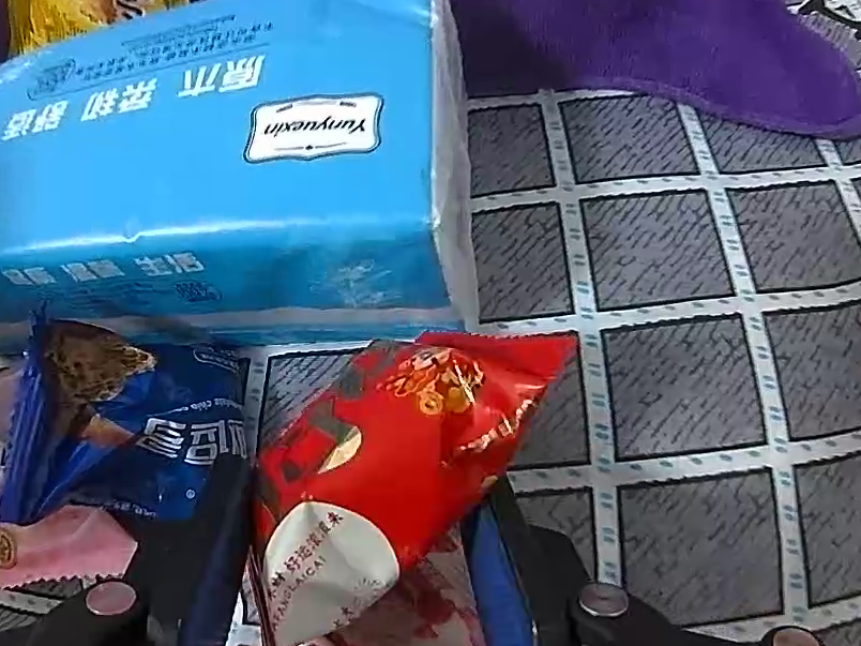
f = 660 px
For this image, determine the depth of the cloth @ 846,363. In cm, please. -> It's about 12.8 centimetres away.
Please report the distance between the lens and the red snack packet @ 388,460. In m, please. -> It's 0.095 metres away.
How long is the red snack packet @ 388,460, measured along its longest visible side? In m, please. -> Roughly 0.056 metres.
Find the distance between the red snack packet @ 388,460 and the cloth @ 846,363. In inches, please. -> About 4.7 inches.
